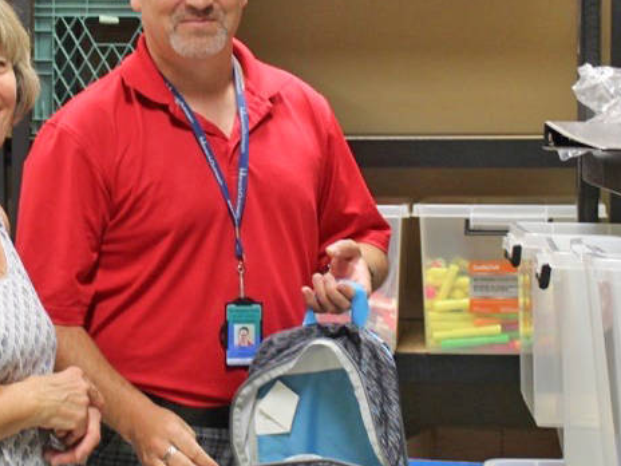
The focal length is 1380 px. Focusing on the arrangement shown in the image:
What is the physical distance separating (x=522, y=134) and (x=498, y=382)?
2.57ft

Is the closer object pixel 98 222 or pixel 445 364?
pixel 98 222

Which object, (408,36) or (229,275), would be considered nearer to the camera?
(229,275)

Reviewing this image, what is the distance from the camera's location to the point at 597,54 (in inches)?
107

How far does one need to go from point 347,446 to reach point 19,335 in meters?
0.65

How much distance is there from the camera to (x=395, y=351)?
3094mm

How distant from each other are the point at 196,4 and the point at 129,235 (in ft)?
1.28

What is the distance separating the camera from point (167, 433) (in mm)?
2107

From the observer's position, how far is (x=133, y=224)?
2245mm

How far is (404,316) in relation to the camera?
3.48 meters

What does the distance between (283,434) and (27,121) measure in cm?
114

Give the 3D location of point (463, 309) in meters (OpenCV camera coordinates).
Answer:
(0.34, 0.17, 3.12)

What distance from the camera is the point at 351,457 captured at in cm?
228

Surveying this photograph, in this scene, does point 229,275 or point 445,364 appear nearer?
point 229,275

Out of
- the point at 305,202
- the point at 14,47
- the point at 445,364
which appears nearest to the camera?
the point at 14,47

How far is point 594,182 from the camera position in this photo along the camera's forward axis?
8.03ft

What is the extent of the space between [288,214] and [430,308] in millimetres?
839

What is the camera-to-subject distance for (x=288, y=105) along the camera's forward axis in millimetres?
2465

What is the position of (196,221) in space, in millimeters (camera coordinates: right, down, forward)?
(-187, -19, 2253)

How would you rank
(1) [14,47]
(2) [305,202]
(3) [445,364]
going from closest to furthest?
(1) [14,47] < (2) [305,202] < (3) [445,364]

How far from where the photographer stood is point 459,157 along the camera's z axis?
3.18 m

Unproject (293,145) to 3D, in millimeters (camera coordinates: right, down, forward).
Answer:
(-29, -152, 2408)

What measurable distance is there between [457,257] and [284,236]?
0.89m
